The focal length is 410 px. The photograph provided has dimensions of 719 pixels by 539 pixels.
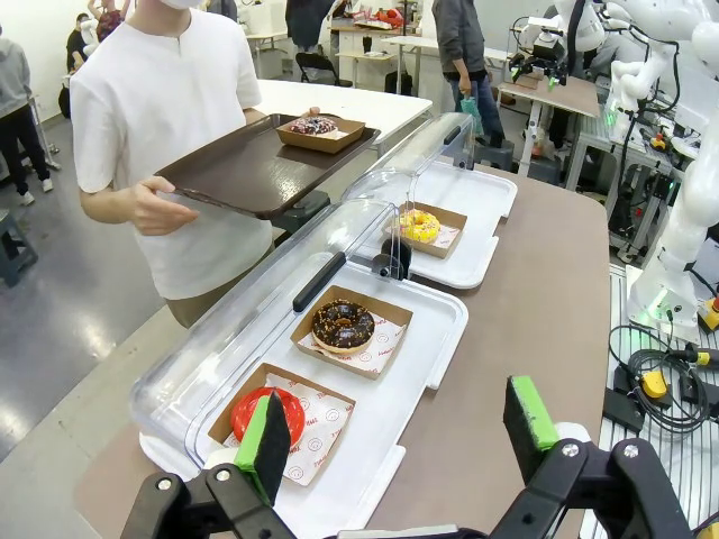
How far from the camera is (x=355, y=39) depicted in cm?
338.0

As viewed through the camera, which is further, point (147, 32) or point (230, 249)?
point (230, 249)

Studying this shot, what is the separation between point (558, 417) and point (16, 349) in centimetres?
232.0

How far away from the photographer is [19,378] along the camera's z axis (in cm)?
142.9

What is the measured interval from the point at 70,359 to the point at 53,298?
1.742ft

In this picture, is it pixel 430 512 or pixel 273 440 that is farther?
pixel 430 512

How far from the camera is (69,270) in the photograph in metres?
2.008

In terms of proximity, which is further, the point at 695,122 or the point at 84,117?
the point at 695,122

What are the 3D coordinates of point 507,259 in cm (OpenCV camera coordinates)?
(29.0, -3.0, 76.3)

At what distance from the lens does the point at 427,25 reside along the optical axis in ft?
10.180

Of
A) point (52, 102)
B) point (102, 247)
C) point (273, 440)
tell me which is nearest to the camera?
point (273, 440)

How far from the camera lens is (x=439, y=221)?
83.8cm

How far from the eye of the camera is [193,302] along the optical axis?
816mm

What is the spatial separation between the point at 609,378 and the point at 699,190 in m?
0.451

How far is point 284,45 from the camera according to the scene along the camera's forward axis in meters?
3.911

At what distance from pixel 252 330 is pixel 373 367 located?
0.195 metres

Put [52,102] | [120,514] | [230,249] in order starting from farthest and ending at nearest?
[52,102], [230,249], [120,514]

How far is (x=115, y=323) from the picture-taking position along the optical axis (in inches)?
68.46

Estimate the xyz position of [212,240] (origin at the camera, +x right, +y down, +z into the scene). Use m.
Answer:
(-0.279, -0.066, 0.743)

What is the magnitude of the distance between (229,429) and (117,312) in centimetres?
169.0

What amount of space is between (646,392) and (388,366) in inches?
21.98

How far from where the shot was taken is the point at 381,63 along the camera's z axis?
3.366m

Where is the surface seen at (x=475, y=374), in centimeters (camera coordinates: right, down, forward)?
(17.0, 14.4, 56.4)
